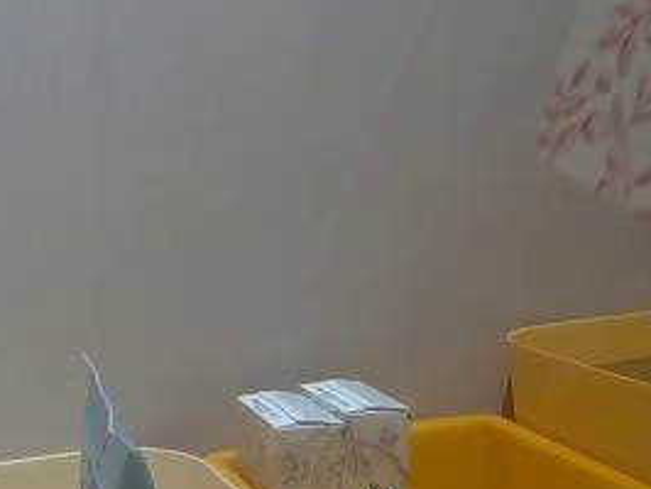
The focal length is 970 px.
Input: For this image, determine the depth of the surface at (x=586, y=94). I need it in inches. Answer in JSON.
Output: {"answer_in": 14.5}
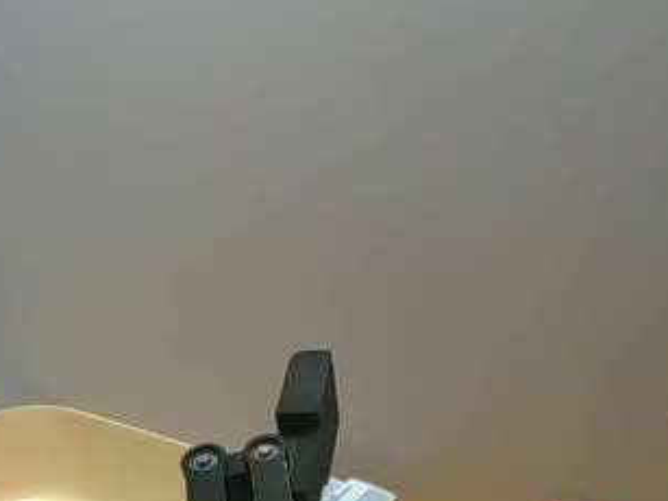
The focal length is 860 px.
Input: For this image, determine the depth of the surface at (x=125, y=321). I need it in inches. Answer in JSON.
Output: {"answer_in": 26.3}
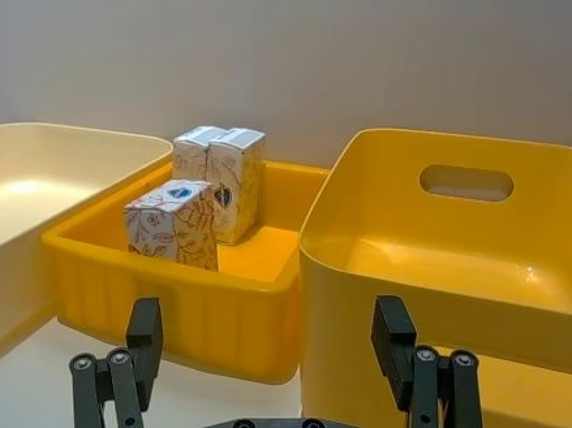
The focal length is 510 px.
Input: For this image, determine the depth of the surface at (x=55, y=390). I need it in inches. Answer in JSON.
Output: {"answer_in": 12.1}
